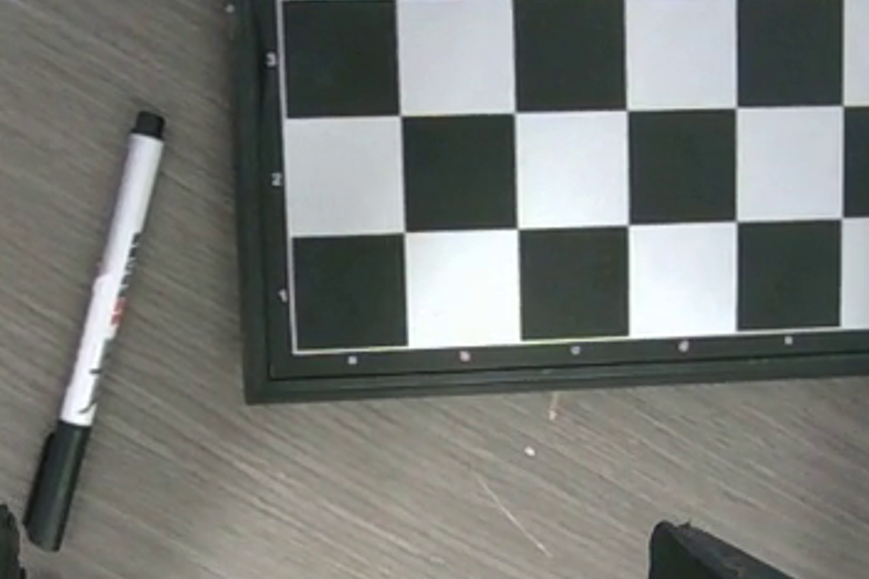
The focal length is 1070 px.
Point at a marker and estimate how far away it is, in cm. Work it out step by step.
Position in the image: (149, 134)
Edges: (38, 544), (155, 115)
Apparent size = √((155 - 38)² + (544 - 115)²) = 445 px
Actual size ≈ 14.1 cm
Depth = focal length × actual size / apparent size = 1070 × 14.1 / 445 = 33.9 cm
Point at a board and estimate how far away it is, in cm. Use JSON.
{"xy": [716, 82], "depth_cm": 33.4}
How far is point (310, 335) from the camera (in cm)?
33.2
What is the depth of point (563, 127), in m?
0.331
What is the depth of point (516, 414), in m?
0.361
